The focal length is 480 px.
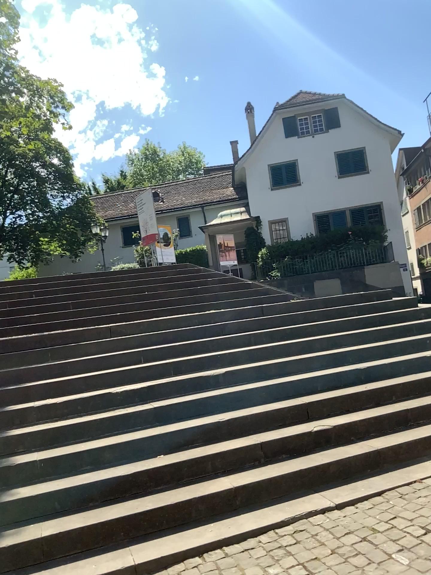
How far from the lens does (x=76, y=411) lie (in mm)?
4129

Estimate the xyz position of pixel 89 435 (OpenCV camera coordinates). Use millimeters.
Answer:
(-1002, 1187, 3791)

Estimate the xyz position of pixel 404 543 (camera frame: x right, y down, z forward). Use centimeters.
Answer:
(99, 136, 252)

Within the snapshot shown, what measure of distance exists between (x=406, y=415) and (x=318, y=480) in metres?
1.30

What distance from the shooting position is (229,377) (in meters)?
4.80

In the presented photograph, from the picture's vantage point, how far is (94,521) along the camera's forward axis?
296 cm

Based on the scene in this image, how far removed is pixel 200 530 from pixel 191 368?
2.15 m

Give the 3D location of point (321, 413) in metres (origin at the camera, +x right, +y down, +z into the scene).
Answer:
(0.91, 1.11, 4.17)

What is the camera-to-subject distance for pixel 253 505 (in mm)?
3141

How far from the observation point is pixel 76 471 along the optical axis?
3.40 metres

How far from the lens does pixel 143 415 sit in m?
4.08

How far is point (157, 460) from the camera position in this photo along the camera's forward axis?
3.51 meters

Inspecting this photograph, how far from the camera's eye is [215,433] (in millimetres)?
3859

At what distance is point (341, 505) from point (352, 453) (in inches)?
27.1

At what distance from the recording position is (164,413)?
4.12m
